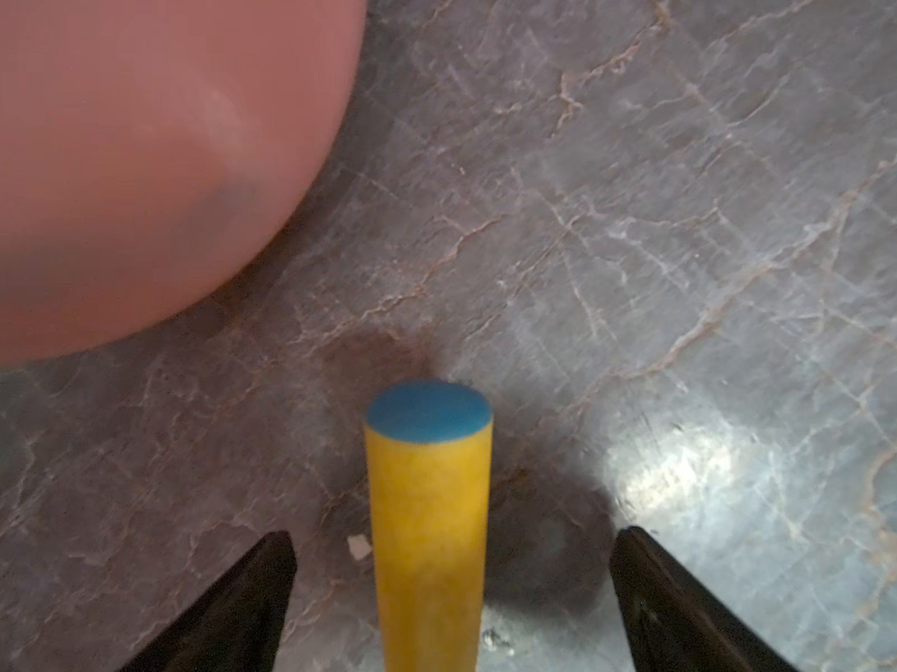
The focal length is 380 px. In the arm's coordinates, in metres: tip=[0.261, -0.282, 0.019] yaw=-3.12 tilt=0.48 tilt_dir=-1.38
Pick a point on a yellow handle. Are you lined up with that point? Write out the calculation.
Yellow handle: pixel (425, 552)
Going straight down, the gripper lands at: (453, 547)
Offset right in the picture ≈ -0.003 m
Offset up in the picture ≈ 0.011 m
Picture right, in the arm's axes = (cos(yaw), sin(yaw)) = (cos(-3.12), sin(-3.12)) = (-1.000, -0.022)
Picture up, in the arm's axes = (-sin(yaw), cos(yaw)) = (0.022, -1.000)
Move = offset right * picture right + offset up * picture up = -0.003 * (-1.000, -0.022) + 0.011 * (0.022, -1.000) = (0.003, -0.011) m
New position = tip + move = (0.261, -0.282) + (0.003, -0.011) = (0.264, -0.293) m
Length of the move = sqrt(0.003^2 + (-0.011)^2) = 0.011 m
Lined up (within 0.02 m)? 0.011 < 0.02, so yes
